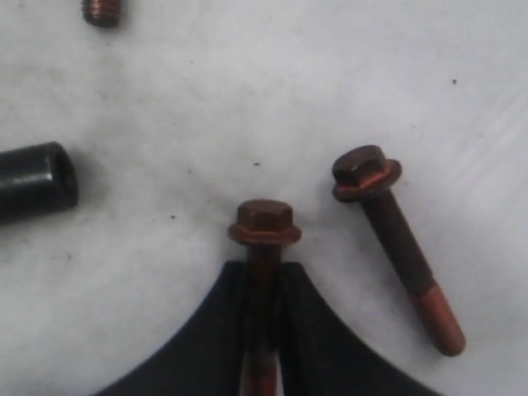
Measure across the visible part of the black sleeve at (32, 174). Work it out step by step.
Real size ≈ 1.7 cm
Endpoints: (27, 147), (41, 215)
Size in pixels = √((41 − 27)² + (215 − 147)²) = 69 px
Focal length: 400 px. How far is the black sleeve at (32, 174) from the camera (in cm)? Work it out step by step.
Depth = focal length × real size ÷ size in pixels = 400 × 1.7 ÷ 69 = 9.9 cm
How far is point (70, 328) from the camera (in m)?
0.113
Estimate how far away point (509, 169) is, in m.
0.135
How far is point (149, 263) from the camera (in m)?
0.115
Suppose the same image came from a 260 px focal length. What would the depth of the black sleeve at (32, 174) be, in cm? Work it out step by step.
Depth = focal length × real size ÷ size in pixels = 260 × 1.7 ÷ 69 = 6.4 cm
